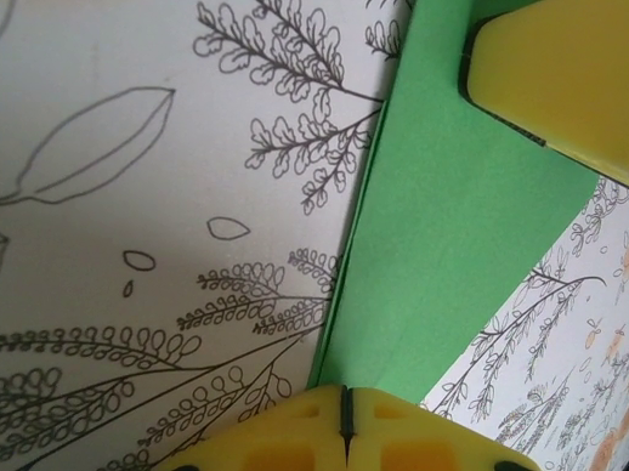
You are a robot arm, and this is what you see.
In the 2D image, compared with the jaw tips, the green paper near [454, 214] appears higher.
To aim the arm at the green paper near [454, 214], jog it 25 millimeters right and 30 millimeters up.
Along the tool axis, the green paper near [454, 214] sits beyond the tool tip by 29 millimeters.
